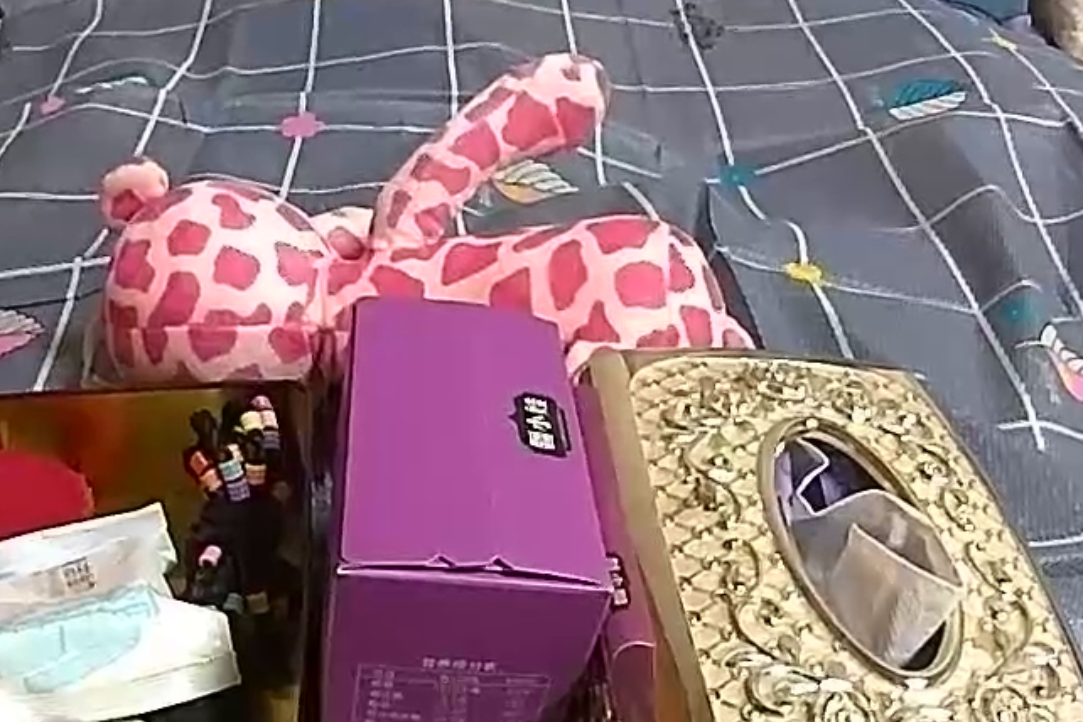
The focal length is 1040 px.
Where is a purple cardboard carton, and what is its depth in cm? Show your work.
Pixel: (463, 579)
Edge pixels: (319, 569), (610, 588)
Apparent span = sqrt((610 - 319)**2 + (588 - 569)**2) = 292 px
True span ~ 6.1 cm
Distance from the camera = focal length * true span / apparent span = 1040 * 6.1 / 292 = 21.7 cm
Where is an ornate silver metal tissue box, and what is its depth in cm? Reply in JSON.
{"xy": [851, 663], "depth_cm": 20.4}
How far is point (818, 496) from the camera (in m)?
0.24
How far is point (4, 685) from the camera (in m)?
0.27
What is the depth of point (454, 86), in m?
0.69
